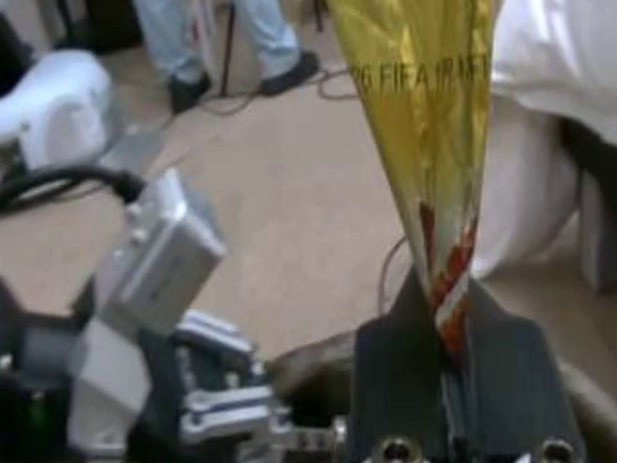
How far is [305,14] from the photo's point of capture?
8.653 feet

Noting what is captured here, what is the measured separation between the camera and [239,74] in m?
2.319

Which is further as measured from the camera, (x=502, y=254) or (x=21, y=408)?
(x=502, y=254)

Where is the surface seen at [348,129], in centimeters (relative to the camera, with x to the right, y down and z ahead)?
(11.5, -20.8, 176.7)

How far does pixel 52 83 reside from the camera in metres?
1.823

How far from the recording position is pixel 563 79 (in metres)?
0.809

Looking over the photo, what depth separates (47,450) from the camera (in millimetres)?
265

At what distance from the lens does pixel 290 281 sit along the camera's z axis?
1.255 m

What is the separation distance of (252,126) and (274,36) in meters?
0.251

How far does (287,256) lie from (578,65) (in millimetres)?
715

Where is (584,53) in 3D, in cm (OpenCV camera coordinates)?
(32.6, -15.9, 72.6)

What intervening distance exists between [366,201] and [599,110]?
2.377 ft

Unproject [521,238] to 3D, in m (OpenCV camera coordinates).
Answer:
(0.363, 0.008, 1.038)

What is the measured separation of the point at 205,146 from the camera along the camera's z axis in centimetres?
194.6

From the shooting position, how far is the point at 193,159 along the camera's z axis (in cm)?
186.8

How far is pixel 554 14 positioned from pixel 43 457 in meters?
0.738

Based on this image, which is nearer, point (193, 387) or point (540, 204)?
point (193, 387)

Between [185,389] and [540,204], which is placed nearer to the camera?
[185,389]

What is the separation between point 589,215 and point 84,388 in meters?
0.891

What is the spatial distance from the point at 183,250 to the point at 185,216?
11 millimetres

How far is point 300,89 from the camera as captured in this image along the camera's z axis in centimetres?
214.6
